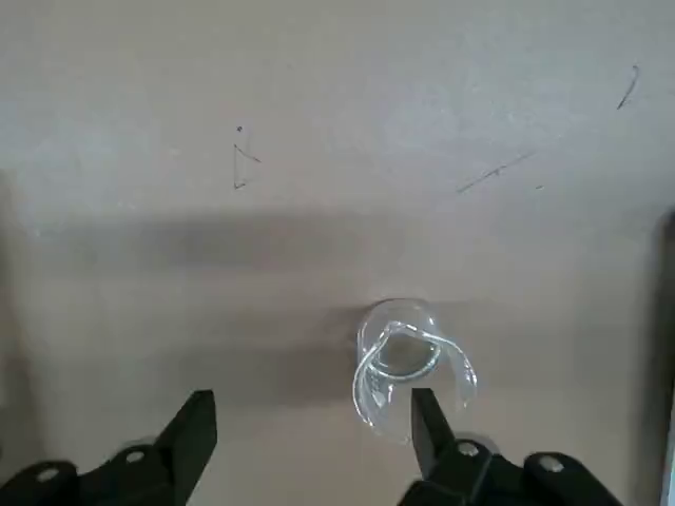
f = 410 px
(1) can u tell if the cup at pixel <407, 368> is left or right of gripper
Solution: Right
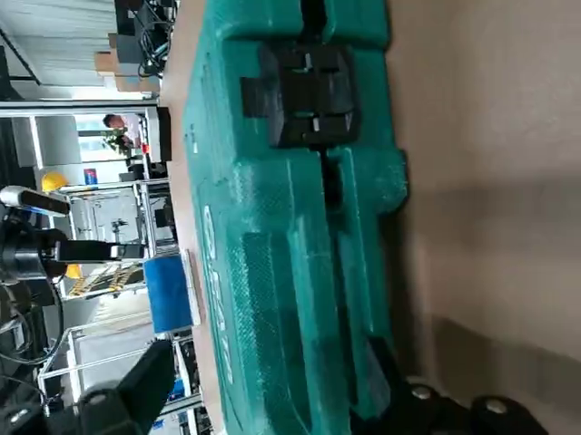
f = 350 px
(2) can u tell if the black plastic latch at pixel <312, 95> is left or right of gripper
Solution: Right
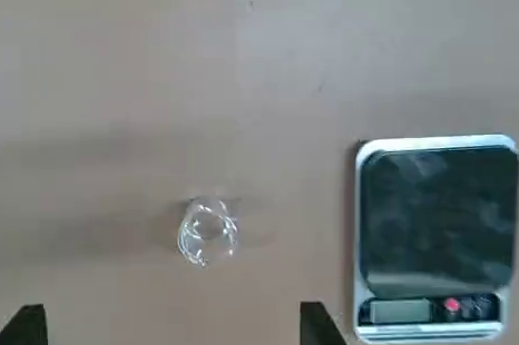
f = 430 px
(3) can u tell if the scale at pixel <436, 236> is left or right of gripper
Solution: Right
